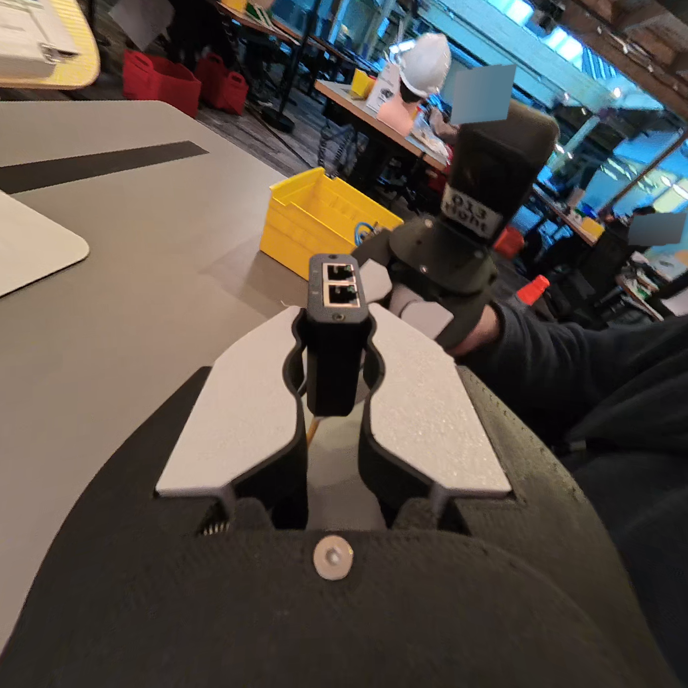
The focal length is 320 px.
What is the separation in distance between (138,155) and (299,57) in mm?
3667

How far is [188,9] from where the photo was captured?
228.4 centimetres

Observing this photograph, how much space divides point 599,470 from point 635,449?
0.039 metres

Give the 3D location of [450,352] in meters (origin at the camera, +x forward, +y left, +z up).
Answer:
(0.332, -0.107, -0.007)

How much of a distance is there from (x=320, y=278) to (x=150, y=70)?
286.9 centimetres

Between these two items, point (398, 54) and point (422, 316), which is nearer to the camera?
point (422, 316)

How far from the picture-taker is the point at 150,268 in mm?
378

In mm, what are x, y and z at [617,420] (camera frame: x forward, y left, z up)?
(329, -270, -74)

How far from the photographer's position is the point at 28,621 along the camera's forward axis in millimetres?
46

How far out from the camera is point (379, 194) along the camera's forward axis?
332.8cm

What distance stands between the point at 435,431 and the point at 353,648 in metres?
0.043

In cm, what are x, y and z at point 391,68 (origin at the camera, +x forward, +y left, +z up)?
(160.7, -24.0, 142.0)

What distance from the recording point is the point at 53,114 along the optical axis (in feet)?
1.579

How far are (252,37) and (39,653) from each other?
4.038 meters

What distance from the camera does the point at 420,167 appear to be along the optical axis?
1612 millimetres

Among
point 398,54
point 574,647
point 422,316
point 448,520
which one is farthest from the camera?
point 398,54

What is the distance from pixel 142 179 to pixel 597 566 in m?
0.632

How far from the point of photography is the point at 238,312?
40.2 centimetres

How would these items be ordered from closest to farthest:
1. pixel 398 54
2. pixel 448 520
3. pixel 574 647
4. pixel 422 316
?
pixel 574 647 < pixel 448 520 < pixel 422 316 < pixel 398 54

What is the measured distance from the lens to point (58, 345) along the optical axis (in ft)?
0.900

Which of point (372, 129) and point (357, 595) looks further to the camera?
point (372, 129)

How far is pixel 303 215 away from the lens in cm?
43.9

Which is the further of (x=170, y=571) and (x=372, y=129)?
(x=372, y=129)
